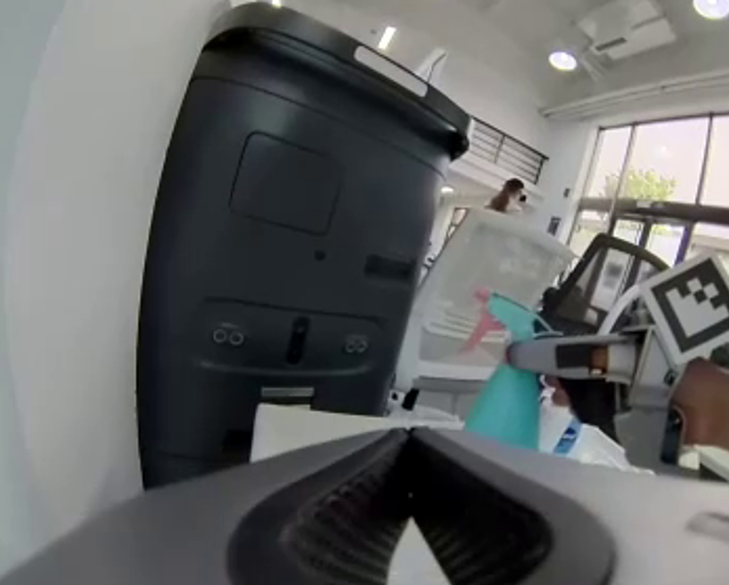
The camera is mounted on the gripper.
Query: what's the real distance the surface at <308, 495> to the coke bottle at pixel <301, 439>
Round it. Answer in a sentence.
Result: I can't find the coke bottle in this picture.
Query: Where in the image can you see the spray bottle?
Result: <507, 384>
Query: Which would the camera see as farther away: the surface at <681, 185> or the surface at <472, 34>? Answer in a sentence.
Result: The surface at <472, 34> is deeper.
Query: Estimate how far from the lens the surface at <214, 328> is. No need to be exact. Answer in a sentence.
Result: The surface at <214, 328> sits about 478 mm away.
